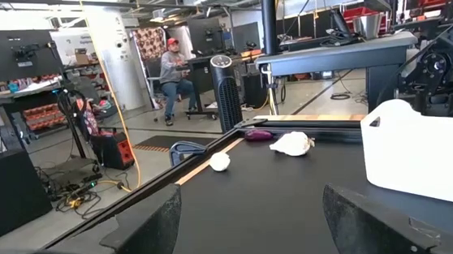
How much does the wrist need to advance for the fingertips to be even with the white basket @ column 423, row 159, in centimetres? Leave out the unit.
17.2
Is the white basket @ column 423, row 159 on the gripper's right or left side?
right
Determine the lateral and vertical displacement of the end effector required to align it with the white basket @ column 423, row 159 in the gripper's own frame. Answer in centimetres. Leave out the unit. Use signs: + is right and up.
20.5, -5.5
